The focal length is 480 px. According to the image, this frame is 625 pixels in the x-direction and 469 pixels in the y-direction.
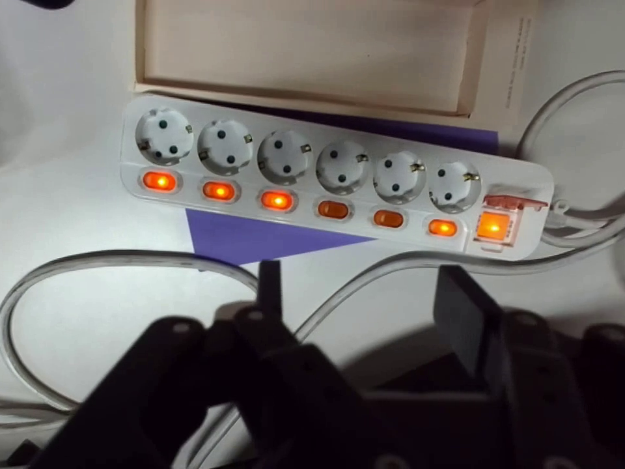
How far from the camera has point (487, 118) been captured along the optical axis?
14.63 inches

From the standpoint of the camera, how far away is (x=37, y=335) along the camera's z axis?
373 millimetres

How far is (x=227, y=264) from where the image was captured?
0.383 meters

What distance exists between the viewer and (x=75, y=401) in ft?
1.278

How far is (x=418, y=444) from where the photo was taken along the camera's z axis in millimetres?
80

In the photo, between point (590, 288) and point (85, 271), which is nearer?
point (85, 271)

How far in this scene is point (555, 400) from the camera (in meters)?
0.090

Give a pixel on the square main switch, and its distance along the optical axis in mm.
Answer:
[493, 225], 369 mm

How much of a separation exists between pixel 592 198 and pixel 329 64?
254 millimetres

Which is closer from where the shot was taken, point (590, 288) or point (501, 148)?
point (501, 148)

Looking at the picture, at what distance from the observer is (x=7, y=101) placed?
0.335m

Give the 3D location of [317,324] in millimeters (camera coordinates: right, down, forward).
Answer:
(4, 77, 406)

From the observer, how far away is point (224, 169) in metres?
0.345

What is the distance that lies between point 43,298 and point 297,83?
263mm

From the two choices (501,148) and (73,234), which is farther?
(501,148)

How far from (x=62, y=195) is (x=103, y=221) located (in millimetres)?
36

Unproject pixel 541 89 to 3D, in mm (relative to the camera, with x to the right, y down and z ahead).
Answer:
(183, -116, 400)

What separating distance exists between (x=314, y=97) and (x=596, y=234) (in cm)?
26.4
